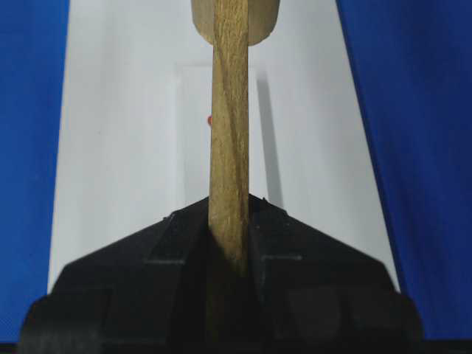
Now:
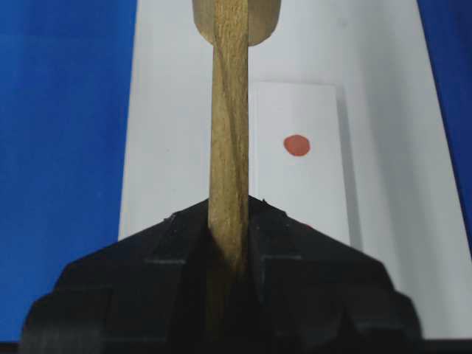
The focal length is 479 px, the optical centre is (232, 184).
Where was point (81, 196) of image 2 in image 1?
[16, 188]
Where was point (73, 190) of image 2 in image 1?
[7, 183]
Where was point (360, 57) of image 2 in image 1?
[281, 44]
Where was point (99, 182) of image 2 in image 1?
[34, 174]
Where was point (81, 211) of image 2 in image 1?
[16, 202]
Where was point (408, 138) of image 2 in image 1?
[328, 115]
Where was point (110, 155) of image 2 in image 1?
[43, 147]
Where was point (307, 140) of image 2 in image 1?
hidden
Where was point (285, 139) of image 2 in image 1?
[210, 121]
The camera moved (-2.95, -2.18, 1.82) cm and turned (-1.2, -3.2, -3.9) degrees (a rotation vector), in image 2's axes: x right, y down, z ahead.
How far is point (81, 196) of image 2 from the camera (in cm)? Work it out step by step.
Match in image 1: (16, 188)
Lens distortion: small
With the camera's turn undone = (16, 188) rotated by (1.2, 3.2, 3.9) degrees = (48, 165)
Shift in x = 48 − 81 = -33 px
Pixels from centre = 48 − 232 = -184 px
Depth = (focal length × move right − pixels from centre × move ahead) / shift = (479 × (-2.95) − (-184) × 1.82) / (-33) = (-1413.05 − (-334.88)) / (-33) = -1078.17 / (-33) = 32.7 cm
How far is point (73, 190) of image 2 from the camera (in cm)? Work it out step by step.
Match in image 1: (7, 183)
Lens distortion: small
With the camera's turn undone = (7, 183) rotated by (1.2, 3.2, 3.9) degrees = (40, 159)
Shift in x = 40 − 73 = -33 px
Pixels from centre = 40 − 232 = -192 px
Depth = (focal length × move right − pixels from centre × move ahead) / shift = (479 × (-2.95) − (-192) × 1.82) / (-33) = (-1413.05 − (-349.44)) / (-33) = -1063.61 / (-33) = 32.2 cm
